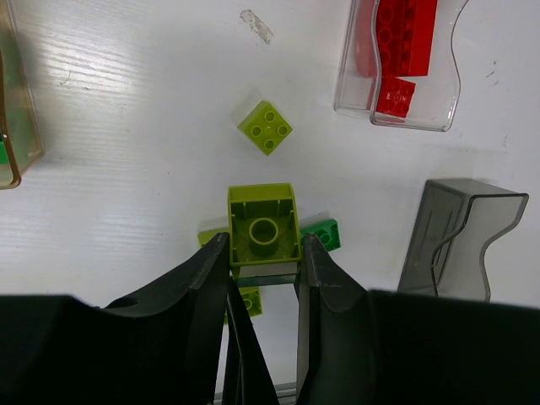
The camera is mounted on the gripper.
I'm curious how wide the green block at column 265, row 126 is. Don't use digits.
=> Three centimetres
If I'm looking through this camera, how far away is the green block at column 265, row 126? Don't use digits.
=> Twenty-seven centimetres
